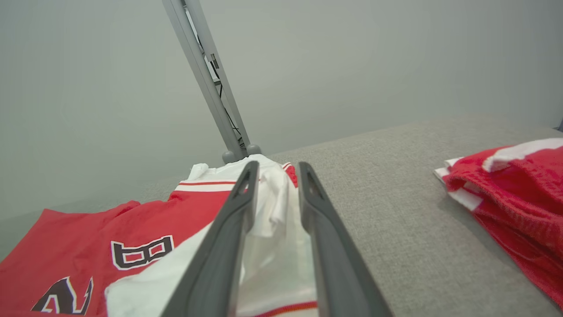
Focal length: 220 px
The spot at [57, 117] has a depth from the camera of 567 millimeters.
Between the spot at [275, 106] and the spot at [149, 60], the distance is 329 millimeters.
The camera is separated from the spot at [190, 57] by 522 millimeters.
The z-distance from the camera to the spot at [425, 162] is 230 millimeters.
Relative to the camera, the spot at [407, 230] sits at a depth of 168 millimeters.
